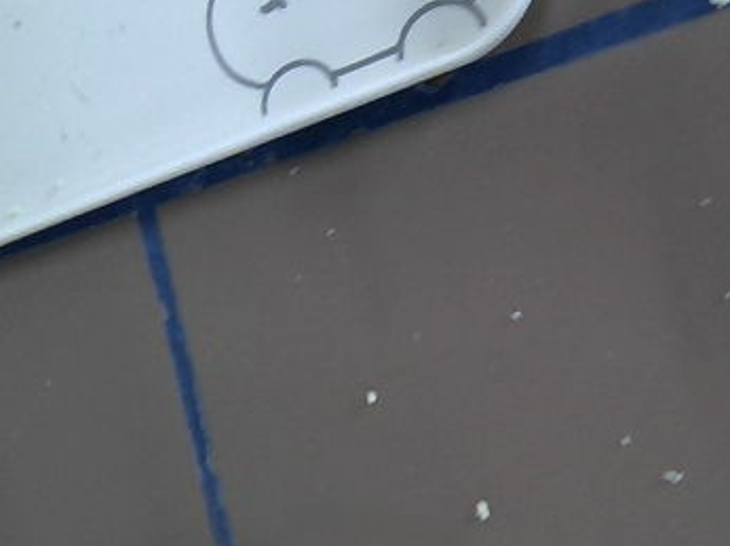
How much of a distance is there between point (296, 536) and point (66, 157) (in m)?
0.175

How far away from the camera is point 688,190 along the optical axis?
28.0cm

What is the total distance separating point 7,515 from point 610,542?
0.281 m

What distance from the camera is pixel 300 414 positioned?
36.0cm

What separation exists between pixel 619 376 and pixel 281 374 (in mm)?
128

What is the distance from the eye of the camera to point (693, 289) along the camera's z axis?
0.923ft

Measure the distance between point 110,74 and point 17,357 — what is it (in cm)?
13.2

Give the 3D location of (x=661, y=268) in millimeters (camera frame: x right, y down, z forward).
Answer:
(89, -1, 286)

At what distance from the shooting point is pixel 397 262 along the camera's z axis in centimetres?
33.3

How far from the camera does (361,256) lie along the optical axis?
34.0 centimetres

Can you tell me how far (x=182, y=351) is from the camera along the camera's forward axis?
1.267ft

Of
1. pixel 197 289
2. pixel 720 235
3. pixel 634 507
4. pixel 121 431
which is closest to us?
pixel 720 235

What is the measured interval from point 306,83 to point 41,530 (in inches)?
9.34

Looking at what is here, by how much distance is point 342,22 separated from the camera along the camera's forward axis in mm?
332

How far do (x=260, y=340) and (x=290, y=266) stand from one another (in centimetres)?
3.1

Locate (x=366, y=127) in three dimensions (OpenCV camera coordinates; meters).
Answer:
(0.001, -0.049, 0.334)

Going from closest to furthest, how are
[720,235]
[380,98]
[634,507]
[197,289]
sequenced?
1. [720,235]
2. [634,507]
3. [380,98]
4. [197,289]

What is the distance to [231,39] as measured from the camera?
0.356 m

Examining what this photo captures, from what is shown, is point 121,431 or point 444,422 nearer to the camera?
point 444,422

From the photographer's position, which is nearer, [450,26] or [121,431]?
[450,26]

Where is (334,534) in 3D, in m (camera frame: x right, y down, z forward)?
(-0.011, 0.096, 0.357)

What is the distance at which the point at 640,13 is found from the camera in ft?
0.928
